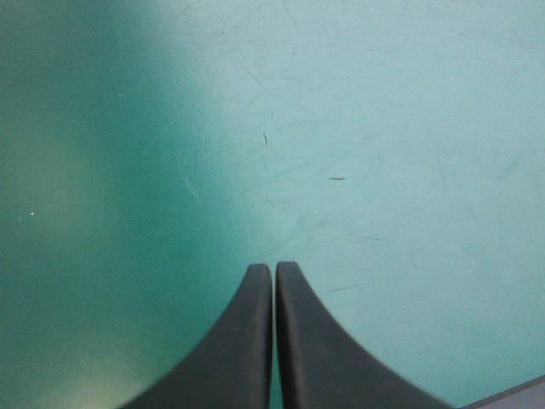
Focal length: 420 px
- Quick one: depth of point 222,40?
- approximately 28.9 centimetres
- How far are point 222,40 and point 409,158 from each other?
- approximately 14.7 centimetres
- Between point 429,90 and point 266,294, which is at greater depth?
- point 429,90
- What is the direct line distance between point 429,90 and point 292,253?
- approximately 14.3 centimetres
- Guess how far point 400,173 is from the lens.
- approximately 25.5 centimetres
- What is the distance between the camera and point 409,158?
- approximately 25.9 centimetres
